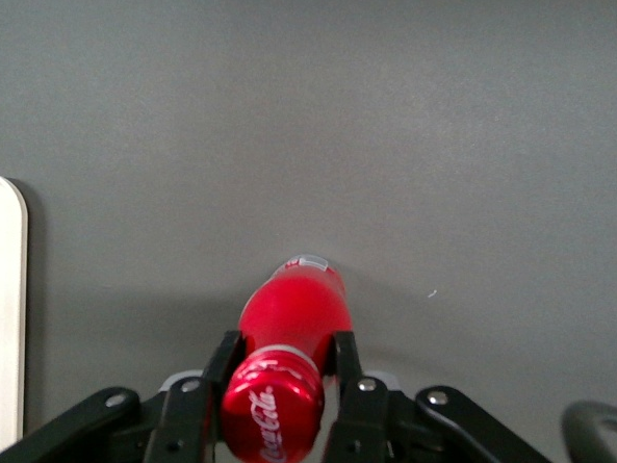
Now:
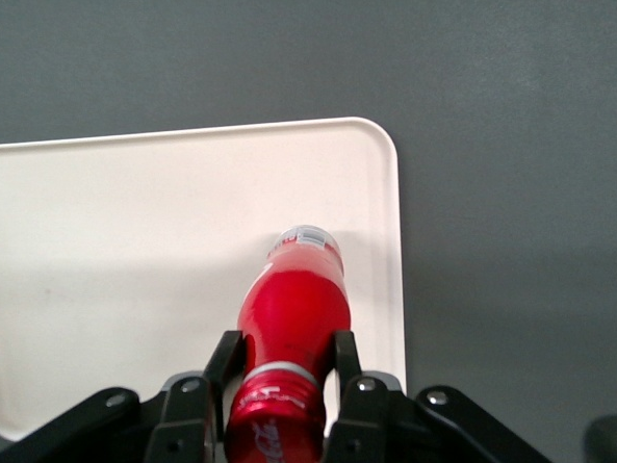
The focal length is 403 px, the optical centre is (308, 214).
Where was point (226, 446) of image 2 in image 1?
on the gripper
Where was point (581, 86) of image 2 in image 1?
[223, 158]
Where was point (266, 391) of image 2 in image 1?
moved
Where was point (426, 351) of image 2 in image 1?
hidden
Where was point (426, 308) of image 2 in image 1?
[57, 381]
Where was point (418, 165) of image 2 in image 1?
[58, 225]
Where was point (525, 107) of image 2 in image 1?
[167, 175]
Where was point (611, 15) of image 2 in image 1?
[253, 90]
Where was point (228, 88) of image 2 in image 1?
out of view
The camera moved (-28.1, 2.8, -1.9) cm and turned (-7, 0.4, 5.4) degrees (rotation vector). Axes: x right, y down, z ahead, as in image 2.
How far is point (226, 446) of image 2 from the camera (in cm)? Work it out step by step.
In image 1: it moves with the camera, so can't triangulate
Depth ≈ 11.2 cm
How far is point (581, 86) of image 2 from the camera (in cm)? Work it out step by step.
In image 1: (223, 158)
Lens distortion: small
With the camera's turn undone = (223, 158) rotated by (7, -0.4, -5.4) degrees = (211, 115)
Shift in x = 211 - 581 = -370 px
Pixels from centre = 211 - 308 = -97 px
Depth = (focal length · move right - pixels from centre · move ahead) / shift = (403 · (-28.1) - (-97) · (-1.9)) / (-370) = (-11324.3 - 184.3) / (-370) = -11508.6 / (-370) = 31.1 cm
